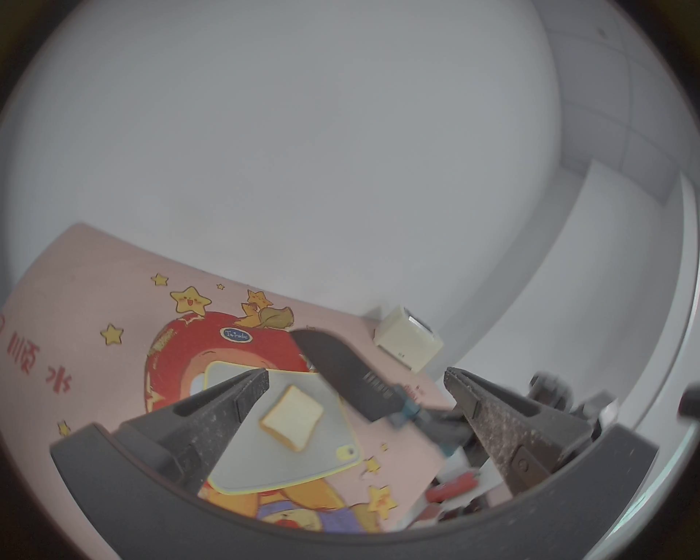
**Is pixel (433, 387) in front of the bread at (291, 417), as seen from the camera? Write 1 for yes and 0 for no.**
0

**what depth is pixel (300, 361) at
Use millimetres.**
386mm

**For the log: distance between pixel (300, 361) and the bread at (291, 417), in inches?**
5.5in

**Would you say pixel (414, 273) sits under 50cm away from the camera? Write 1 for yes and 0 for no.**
0

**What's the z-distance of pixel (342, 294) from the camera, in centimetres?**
66.1cm

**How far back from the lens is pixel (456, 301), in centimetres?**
115.3cm

